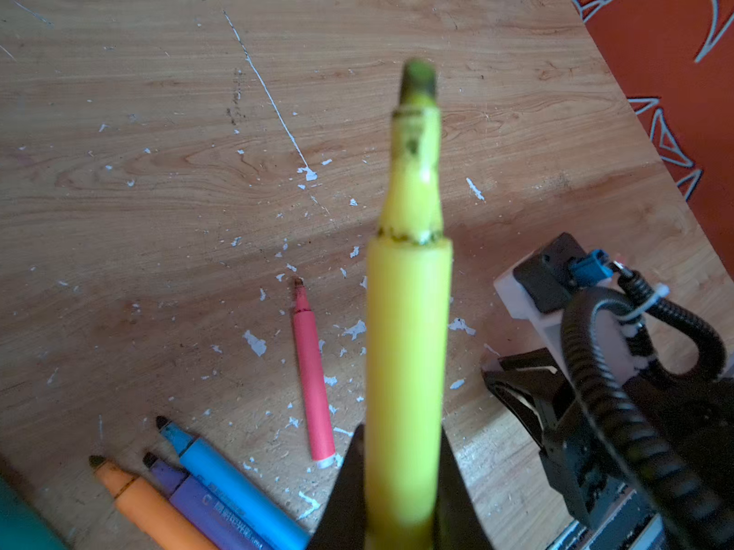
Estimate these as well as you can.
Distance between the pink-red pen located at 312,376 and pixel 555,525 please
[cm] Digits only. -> 23.6
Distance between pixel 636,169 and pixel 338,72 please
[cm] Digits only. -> 43.9
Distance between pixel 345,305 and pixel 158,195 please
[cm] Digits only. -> 15.9
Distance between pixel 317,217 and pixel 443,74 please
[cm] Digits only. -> 23.9
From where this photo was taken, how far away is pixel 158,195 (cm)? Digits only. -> 24.1
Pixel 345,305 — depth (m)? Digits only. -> 0.255
